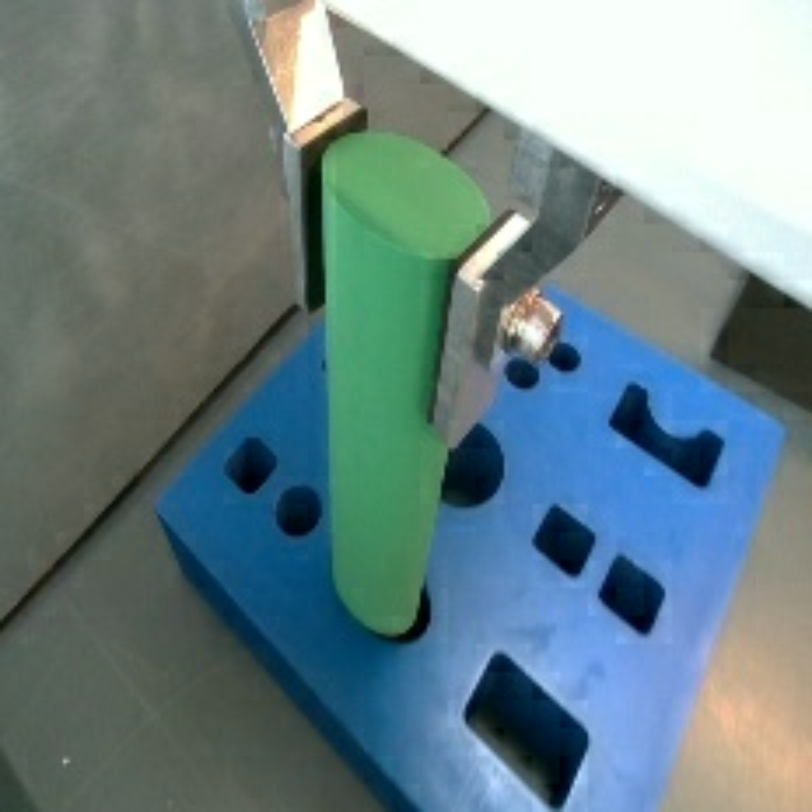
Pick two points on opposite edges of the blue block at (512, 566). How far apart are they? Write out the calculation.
Real span ≈ 24.0 cm
Opposite edges: (338, 747), (698, 374)
Span in pixels = √((698 − 338)² + (747 − 374)²) = 518 px
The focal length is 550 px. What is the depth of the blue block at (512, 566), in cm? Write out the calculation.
Depth = focal length × real span / span in pixels = 550 × 24.0 / 518 = 25.5 cm
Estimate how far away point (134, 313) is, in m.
0.33
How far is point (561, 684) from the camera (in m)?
0.22
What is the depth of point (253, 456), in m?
0.29
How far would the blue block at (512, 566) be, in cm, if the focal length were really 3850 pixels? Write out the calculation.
Depth = focal length × real span / span in pixels = 3850 × 24.0 / 518 = 178.4 cm
